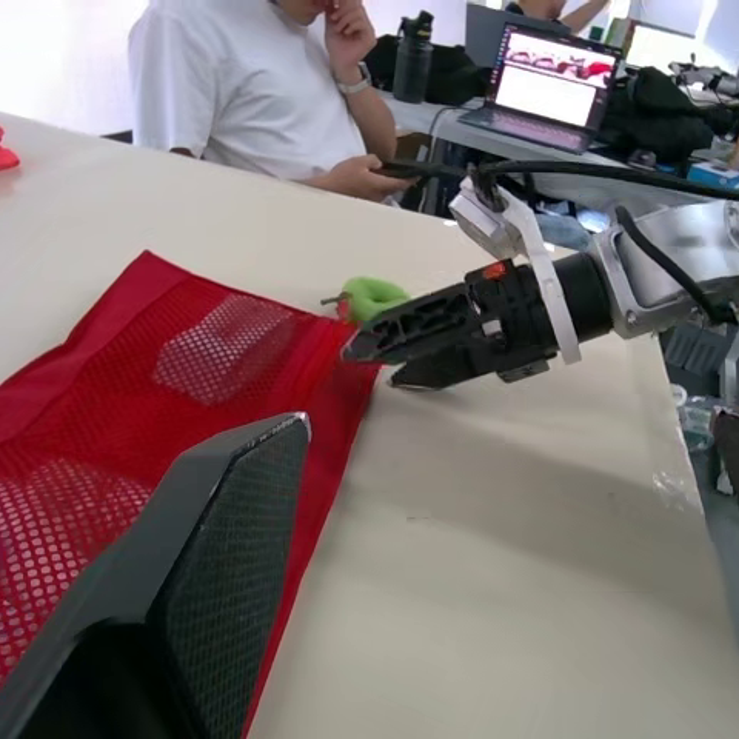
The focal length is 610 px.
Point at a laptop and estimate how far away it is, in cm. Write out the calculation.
Position in the image: (553, 80)
Endpoints: (492, 73), (607, 104)
Apparent size = sqrt((607 - 492)^2 + (104 - 73)^2) = 119 px
Physical size ≈ 30.2 cm
Depth = focal length * physical size / apparent size = 610 * 30.2 / 119 = 154.8 cm
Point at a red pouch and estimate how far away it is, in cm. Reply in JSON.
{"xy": [180, 357], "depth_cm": 33.1}
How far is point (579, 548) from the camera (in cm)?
29.8
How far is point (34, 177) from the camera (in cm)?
55.1
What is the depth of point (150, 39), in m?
0.861
